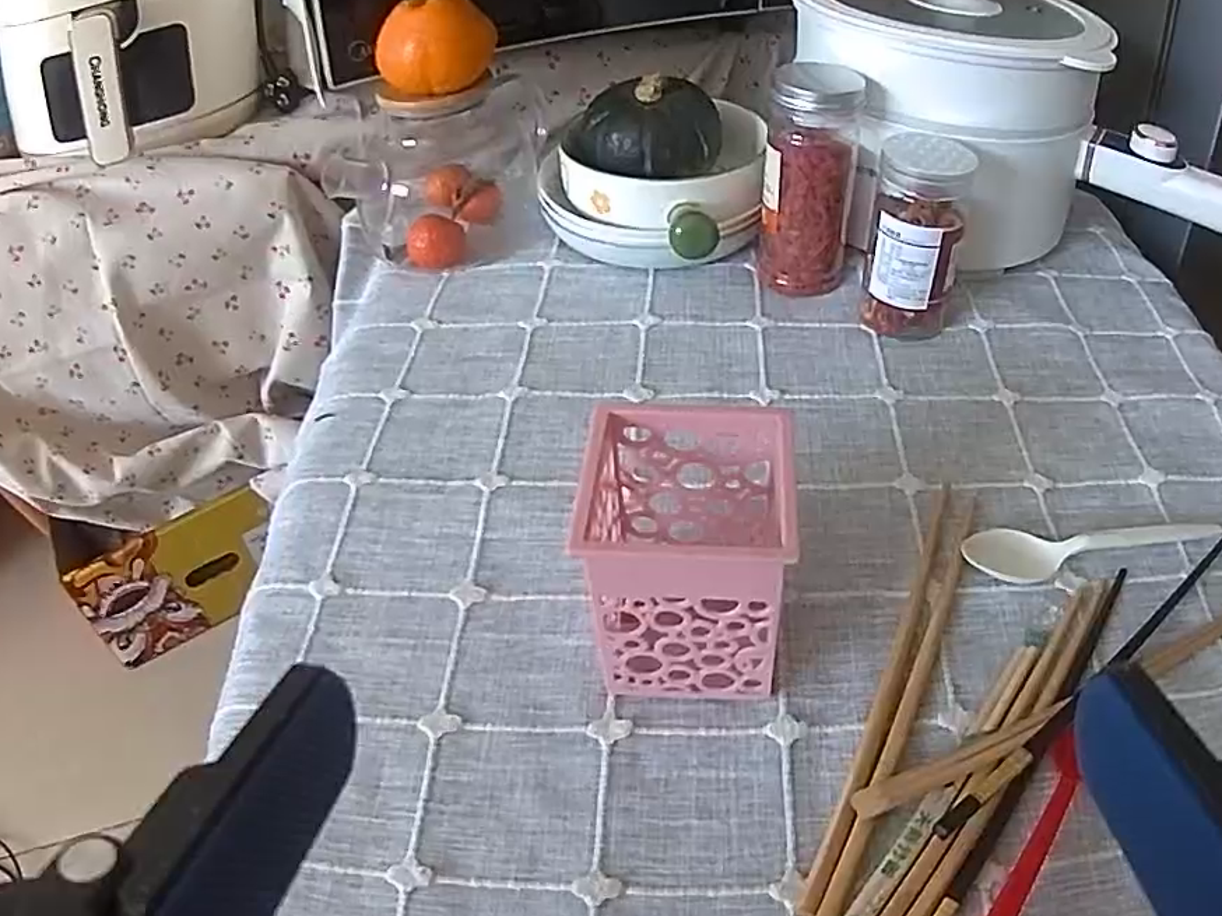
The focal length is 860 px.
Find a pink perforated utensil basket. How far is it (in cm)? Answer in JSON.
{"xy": [683, 513], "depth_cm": 36.2}
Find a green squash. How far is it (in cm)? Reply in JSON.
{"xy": [652, 129], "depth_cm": 54.5}
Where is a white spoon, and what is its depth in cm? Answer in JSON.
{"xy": [1017, 557], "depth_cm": 38.9}
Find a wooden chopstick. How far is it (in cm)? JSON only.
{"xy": [931, 544], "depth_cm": 40.1}
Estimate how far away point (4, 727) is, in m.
0.597
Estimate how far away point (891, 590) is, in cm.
38.8
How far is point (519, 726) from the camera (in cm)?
33.2
